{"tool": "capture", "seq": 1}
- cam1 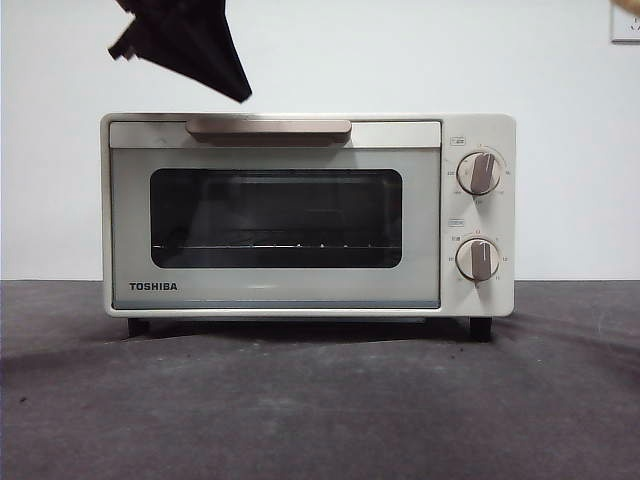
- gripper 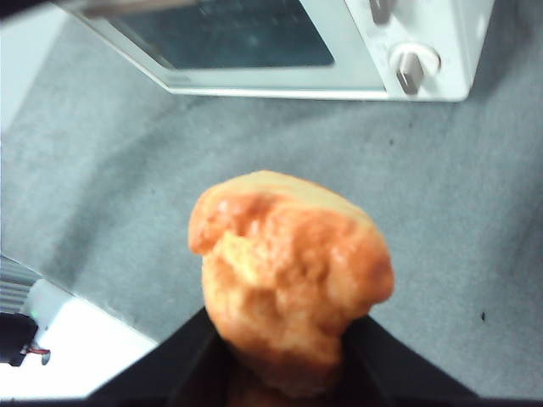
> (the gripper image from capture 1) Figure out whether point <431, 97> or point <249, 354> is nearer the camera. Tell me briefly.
Point <249, 354>.
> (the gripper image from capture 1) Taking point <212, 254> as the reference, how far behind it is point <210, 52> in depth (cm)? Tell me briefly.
About 30.0 cm.
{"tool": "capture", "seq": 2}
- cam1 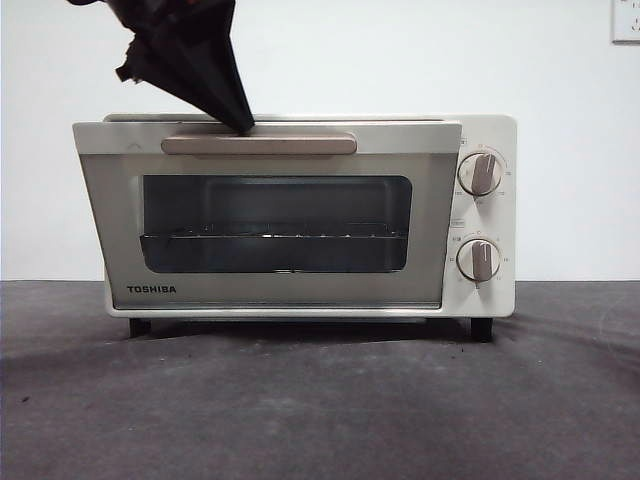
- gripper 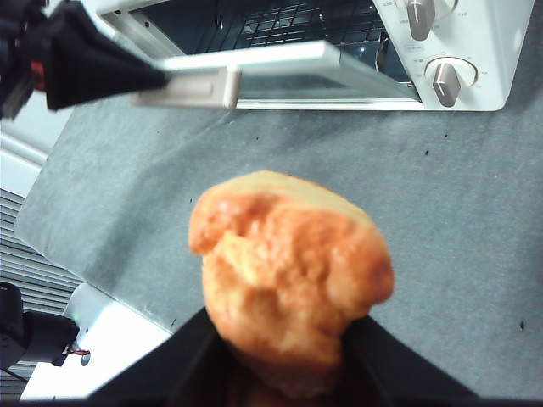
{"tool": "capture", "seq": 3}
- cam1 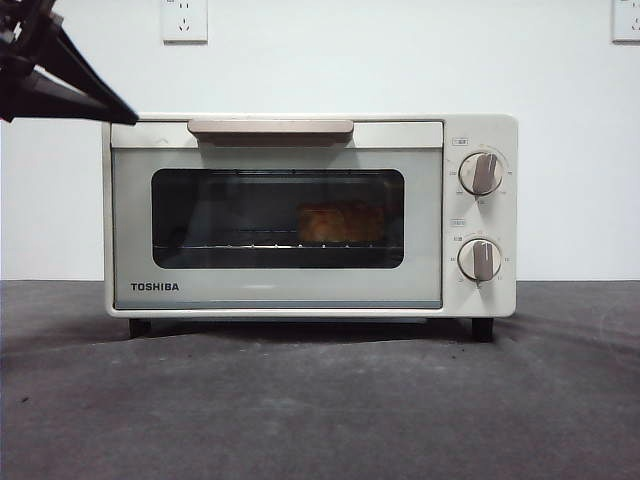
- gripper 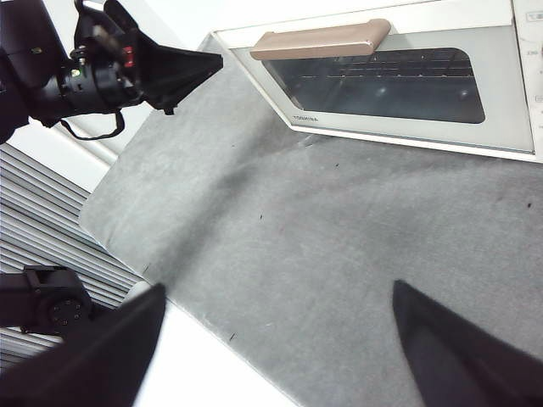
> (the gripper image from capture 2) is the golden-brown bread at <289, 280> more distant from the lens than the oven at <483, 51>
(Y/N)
N
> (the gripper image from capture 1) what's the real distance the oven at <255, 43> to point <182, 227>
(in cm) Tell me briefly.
Approximately 22.4 cm.
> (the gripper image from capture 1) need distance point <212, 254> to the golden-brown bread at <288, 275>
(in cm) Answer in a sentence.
I'd say 1.9 cm.
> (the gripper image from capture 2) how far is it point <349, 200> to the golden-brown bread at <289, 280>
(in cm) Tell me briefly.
Somewhere around 31.6 cm.
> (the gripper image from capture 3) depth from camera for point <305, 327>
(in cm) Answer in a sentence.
It's about 40.3 cm away.
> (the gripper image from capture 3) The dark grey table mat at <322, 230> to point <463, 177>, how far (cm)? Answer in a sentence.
It's about 16.0 cm.
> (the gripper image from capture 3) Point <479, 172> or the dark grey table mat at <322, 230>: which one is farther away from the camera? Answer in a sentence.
The more distant is the dark grey table mat at <322, 230>.
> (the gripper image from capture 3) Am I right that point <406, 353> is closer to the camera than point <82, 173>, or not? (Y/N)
Y
